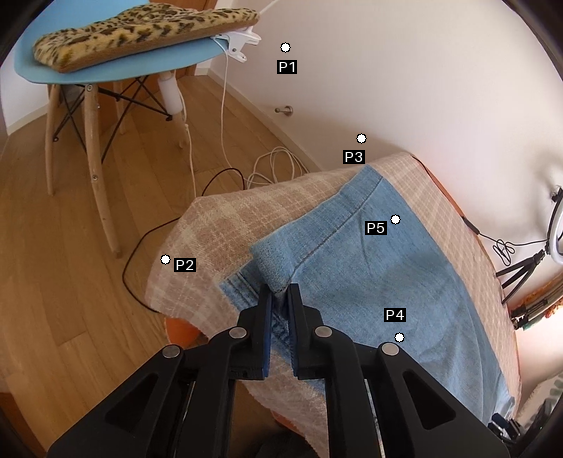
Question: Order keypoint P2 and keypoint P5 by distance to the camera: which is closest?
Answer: keypoint P2

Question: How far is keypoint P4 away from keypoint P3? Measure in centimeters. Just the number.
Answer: 66.4

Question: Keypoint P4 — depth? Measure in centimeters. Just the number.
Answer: 14.9

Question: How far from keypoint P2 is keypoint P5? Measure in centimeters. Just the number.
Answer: 24.7

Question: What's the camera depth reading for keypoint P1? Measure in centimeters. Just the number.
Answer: 65.1

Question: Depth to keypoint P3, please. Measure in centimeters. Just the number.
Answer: 63.8

